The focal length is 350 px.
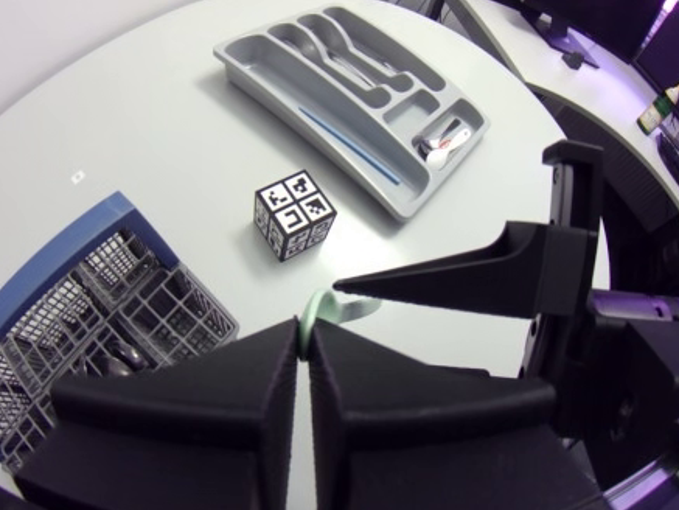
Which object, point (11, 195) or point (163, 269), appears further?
point (11, 195)

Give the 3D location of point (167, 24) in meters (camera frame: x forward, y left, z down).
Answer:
(0.500, 0.315, -0.435)

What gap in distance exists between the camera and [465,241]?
1.467 ft

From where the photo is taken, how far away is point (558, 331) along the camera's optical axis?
0.105 meters

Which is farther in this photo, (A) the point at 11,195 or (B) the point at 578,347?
(A) the point at 11,195

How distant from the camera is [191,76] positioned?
0.456 meters

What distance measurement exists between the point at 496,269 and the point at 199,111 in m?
0.454

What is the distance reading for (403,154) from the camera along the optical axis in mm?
440

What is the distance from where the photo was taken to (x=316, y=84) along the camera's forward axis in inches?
17.91

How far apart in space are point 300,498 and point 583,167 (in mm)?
348

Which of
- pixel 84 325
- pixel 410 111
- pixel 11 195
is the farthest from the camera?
pixel 410 111

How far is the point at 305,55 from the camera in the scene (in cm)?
50.5

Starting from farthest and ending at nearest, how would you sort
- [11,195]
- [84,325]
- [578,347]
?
[11,195], [84,325], [578,347]

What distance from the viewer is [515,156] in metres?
0.549

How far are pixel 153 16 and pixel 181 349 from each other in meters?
0.671

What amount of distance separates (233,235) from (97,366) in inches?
8.57

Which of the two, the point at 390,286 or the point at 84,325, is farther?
the point at 84,325

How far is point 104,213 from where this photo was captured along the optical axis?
5.58 inches

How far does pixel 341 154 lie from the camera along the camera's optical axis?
39.7 cm

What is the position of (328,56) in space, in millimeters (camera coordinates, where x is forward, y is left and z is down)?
(533, 12, -336)

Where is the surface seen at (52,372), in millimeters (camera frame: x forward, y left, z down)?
(174, 195, 86)

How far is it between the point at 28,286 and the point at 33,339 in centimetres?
12.1

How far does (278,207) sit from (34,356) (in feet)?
0.848
